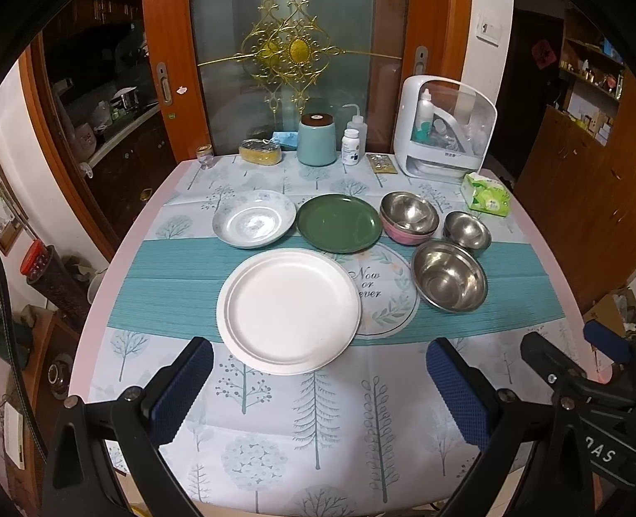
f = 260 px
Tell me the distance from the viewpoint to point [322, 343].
0.360 metres.
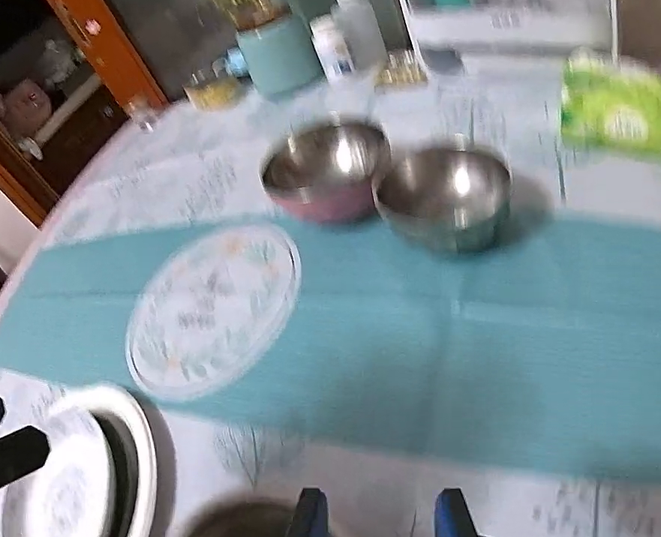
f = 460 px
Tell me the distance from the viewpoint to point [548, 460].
0.237 metres.
